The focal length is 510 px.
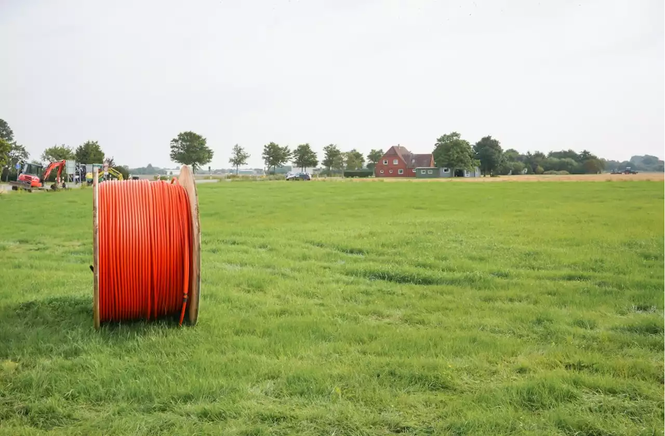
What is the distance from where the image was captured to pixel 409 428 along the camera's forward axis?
361 centimetres

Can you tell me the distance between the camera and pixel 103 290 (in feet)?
17.9

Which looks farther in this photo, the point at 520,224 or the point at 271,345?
the point at 520,224

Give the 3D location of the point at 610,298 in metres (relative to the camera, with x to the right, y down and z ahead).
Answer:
(3.87, 1.12, 7.03)

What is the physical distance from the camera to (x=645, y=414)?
3789mm

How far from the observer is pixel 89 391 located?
13.6 ft

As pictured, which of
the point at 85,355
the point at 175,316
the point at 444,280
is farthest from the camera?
the point at 444,280

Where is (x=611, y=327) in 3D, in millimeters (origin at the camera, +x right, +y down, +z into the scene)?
(3192, 1250, 5793)

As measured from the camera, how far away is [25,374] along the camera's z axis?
4395 millimetres

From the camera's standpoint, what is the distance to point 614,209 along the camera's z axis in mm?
19609

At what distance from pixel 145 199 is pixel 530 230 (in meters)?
11.0

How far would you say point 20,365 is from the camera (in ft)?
15.2

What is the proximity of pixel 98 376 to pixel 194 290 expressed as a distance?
1.37 m

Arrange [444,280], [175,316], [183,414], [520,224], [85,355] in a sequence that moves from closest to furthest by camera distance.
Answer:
[183,414]
[85,355]
[175,316]
[444,280]
[520,224]

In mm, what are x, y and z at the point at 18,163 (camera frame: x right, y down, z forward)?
(-24331, -4233, 39250)

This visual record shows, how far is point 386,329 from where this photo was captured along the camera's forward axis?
568cm

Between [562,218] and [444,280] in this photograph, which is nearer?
[444,280]

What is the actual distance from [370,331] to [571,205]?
1912 centimetres

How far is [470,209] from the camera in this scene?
805 inches

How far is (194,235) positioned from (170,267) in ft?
1.78

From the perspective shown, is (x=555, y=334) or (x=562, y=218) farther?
(x=562, y=218)

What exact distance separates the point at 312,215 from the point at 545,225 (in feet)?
26.5

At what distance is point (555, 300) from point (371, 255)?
4.09 m
